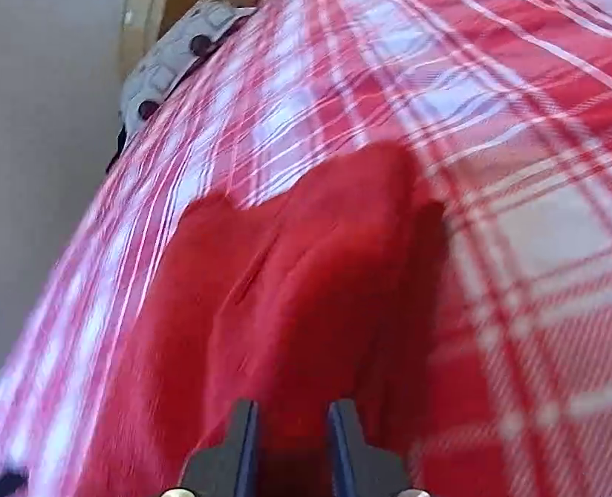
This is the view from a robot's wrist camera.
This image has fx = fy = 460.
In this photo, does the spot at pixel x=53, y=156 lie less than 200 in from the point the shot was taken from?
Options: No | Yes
Yes
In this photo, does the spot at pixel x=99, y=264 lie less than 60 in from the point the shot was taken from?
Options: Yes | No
Yes
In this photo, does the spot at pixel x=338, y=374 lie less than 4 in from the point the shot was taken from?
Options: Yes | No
No
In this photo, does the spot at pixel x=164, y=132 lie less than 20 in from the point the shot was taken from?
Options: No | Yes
No
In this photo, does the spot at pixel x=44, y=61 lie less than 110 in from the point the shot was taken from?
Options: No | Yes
Yes
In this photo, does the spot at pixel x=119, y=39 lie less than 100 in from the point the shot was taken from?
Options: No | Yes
Yes
